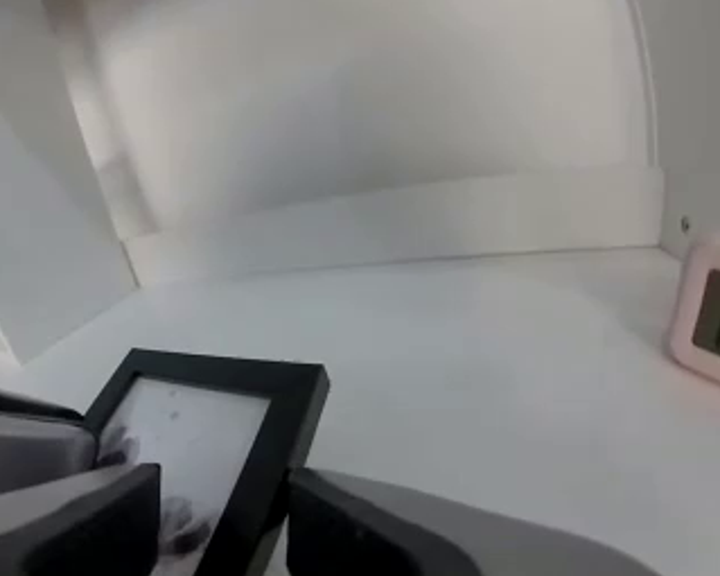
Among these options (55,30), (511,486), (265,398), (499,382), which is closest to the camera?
(265,398)

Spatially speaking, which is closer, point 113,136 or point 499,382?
point 499,382

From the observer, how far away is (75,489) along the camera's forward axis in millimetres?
54

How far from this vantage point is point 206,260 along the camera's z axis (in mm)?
421

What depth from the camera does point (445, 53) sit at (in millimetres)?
346

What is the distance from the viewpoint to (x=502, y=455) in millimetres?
151

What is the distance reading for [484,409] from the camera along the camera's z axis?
7.02 inches

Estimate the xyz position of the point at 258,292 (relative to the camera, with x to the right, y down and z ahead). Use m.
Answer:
(-0.108, 0.004, 0.360)

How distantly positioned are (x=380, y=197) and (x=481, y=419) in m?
0.258

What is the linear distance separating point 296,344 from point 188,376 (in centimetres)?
13.2

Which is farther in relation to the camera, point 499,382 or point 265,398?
point 499,382

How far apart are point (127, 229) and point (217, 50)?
34.9cm

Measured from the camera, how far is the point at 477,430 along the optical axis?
16.6cm

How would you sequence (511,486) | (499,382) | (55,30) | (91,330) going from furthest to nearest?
(55,30) > (91,330) > (499,382) > (511,486)

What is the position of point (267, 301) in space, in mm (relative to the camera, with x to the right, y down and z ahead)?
(-90, 13, 332)

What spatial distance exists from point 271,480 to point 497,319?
0.208 m

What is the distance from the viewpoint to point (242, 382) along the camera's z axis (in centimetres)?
11.7

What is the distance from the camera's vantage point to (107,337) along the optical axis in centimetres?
29.5

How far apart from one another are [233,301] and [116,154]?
0.381 metres

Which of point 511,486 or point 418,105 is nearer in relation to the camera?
point 511,486

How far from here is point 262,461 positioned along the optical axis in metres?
0.102

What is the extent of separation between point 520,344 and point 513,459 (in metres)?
0.096

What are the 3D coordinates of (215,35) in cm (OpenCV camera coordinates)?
(-16.0, -33.8, 36.5)
